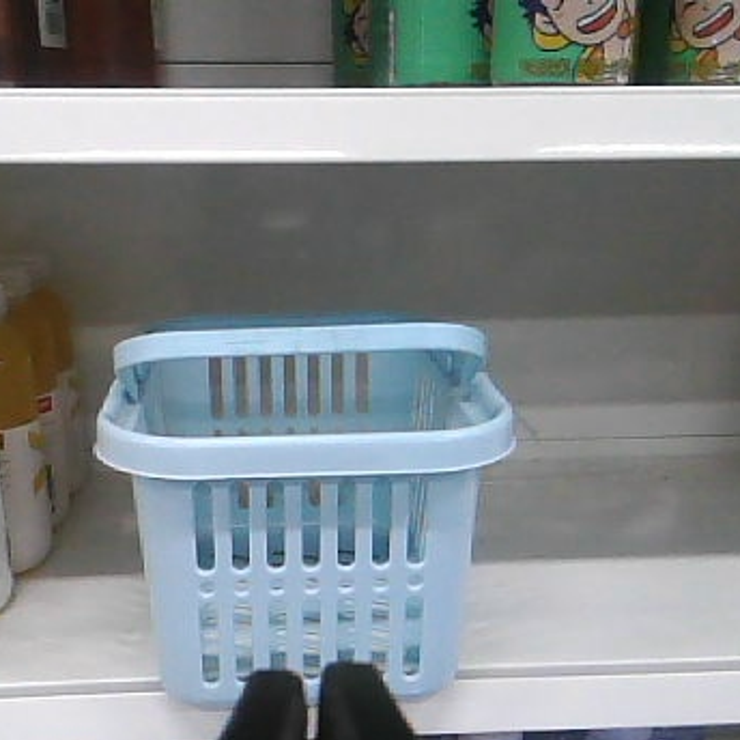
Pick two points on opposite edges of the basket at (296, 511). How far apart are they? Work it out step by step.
Actual size: about 15.9 cm
Opposite edges: (138, 520), (477, 502)
Size in the image = sqrt((477 - 138)^2 + (520 - 502)^2) = 339 px
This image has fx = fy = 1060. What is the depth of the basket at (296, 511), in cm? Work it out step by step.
Distance = focal length * actual size / size in the image = 1060 * 15.9 / 339 = 49.7 cm
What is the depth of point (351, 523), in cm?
49.3
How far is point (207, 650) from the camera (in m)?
0.518
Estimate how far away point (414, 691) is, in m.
0.534
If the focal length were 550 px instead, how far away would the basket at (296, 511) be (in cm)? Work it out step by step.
Distance = focal length * actual size / size in the image = 550 * 15.9 / 339 = 25.8 cm
